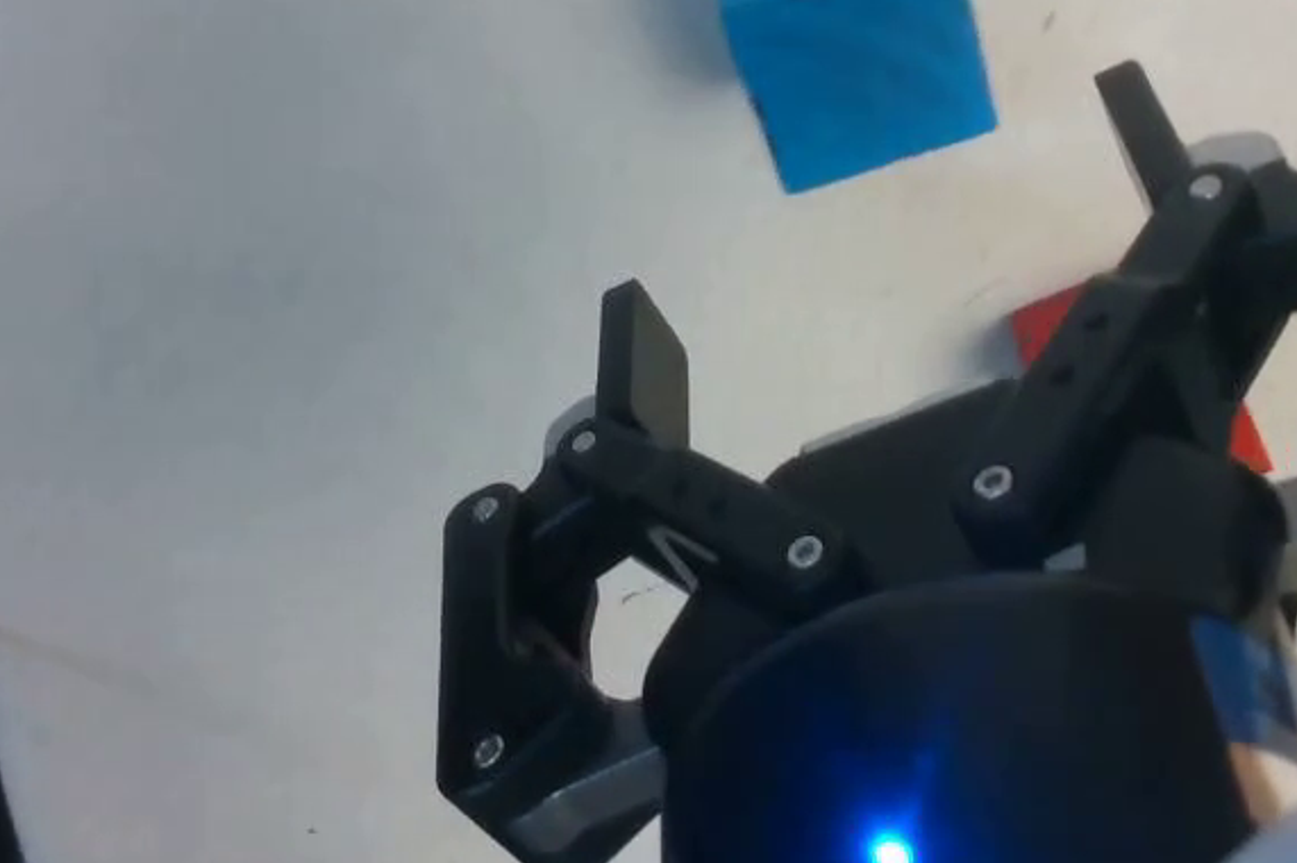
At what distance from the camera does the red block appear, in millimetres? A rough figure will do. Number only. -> 394
